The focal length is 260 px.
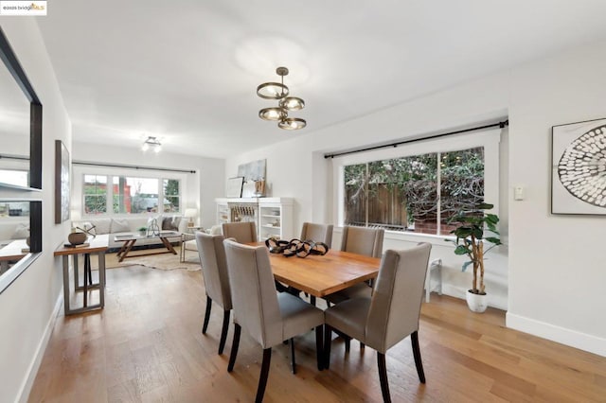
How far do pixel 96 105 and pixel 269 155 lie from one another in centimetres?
299

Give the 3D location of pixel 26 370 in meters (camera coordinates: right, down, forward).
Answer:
(-1.74, 1.06, 1.61)

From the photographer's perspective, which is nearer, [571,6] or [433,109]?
[571,6]

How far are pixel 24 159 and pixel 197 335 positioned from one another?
5.96ft

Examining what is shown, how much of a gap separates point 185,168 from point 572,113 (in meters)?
7.12

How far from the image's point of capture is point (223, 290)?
203 centimetres

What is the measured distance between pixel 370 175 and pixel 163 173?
541cm

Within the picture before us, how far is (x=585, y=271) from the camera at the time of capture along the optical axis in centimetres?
210

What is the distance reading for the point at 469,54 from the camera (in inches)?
86.2

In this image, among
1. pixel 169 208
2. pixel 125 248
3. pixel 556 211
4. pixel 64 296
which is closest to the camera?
pixel 556 211

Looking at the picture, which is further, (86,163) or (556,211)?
(86,163)

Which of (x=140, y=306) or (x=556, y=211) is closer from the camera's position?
(x=556, y=211)

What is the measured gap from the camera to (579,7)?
65.8 inches

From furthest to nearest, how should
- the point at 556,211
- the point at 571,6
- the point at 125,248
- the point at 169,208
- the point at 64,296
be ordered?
the point at 169,208
the point at 125,248
the point at 64,296
the point at 556,211
the point at 571,6

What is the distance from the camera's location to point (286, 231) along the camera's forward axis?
15.9 feet

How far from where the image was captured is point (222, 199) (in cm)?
662

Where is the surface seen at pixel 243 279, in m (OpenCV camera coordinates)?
(-0.37, 0.48, 1.58)

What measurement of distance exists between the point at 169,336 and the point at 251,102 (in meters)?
2.67

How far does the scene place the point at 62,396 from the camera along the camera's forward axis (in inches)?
62.7

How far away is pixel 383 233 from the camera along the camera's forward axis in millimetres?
2590

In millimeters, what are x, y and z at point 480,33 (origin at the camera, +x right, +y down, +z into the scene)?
(1321, -1250, 1911)

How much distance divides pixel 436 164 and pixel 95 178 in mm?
7085

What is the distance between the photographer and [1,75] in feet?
4.16
